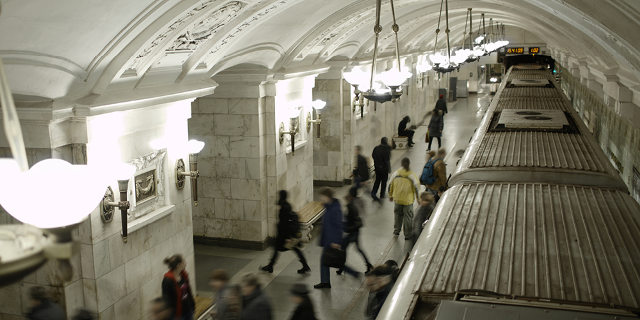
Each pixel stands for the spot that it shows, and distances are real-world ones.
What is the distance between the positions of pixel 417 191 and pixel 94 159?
5.10 metres

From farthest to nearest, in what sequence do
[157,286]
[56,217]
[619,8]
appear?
1. [157,286]
2. [619,8]
3. [56,217]

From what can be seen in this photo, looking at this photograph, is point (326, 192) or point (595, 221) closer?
point (595, 221)

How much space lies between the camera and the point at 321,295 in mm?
7227

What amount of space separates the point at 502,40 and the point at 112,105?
29.0m

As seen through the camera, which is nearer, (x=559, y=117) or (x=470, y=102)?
(x=559, y=117)

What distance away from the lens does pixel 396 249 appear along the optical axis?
8844 millimetres

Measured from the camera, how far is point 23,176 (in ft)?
4.72

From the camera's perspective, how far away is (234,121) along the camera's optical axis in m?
9.12

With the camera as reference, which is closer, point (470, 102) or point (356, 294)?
point (356, 294)

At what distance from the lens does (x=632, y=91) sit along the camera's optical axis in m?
6.95

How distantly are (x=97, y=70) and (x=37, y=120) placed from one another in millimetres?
704

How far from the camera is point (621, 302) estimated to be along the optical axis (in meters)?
2.81

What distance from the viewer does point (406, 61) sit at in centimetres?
1961

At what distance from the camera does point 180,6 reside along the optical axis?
15.7 ft

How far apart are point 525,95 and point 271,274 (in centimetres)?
667

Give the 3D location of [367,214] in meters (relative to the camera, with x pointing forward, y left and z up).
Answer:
(11.02, -1.00, -1.15)

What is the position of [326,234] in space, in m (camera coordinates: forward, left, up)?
(6.82, -0.08, -0.98)

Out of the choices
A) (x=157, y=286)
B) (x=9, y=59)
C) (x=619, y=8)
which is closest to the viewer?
(x=619, y=8)

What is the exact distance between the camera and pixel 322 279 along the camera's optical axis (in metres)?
7.37

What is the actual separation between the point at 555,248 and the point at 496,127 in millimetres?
4394

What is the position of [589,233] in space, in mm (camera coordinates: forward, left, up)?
(3717, -1928, -524)

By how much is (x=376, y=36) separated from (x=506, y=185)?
198 centimetres
